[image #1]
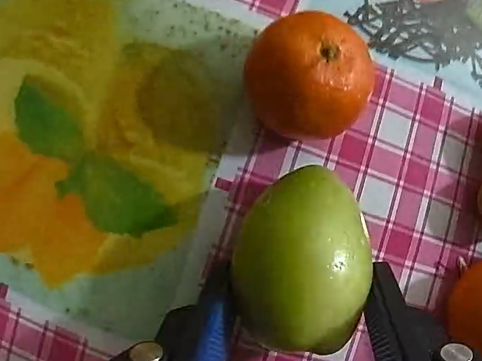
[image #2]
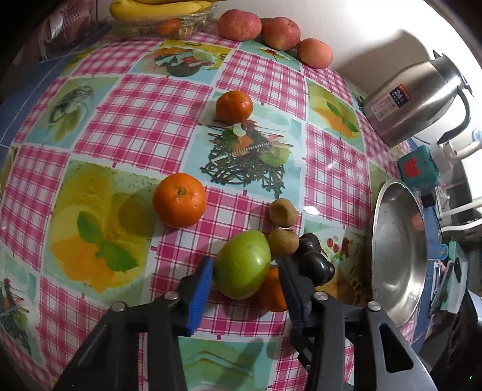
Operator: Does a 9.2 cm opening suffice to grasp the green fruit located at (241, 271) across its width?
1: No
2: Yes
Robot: 2
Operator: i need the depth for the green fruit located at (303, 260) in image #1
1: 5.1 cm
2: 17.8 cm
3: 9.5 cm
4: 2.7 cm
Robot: 3
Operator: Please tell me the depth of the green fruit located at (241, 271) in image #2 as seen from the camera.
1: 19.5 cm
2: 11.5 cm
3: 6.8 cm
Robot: 2
